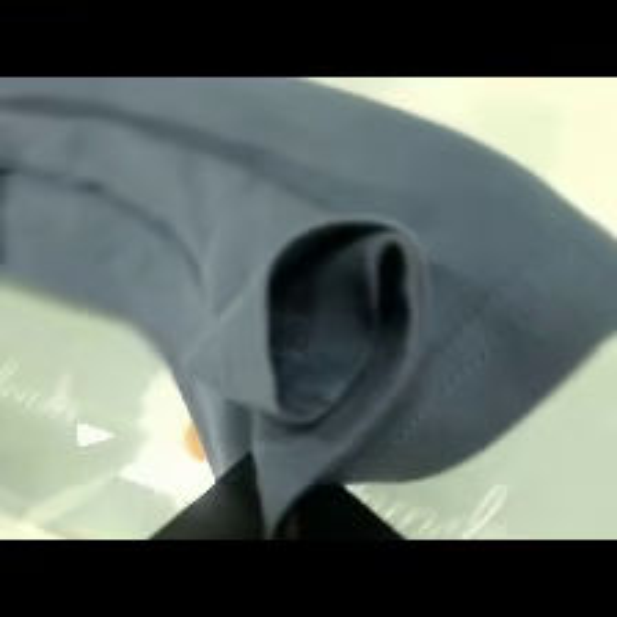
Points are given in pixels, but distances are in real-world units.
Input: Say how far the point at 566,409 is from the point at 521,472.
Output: 4.2 cm.
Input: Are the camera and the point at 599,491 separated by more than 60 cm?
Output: No.
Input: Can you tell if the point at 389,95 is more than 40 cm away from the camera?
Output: No.
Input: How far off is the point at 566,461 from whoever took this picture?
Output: 31.5 cm.
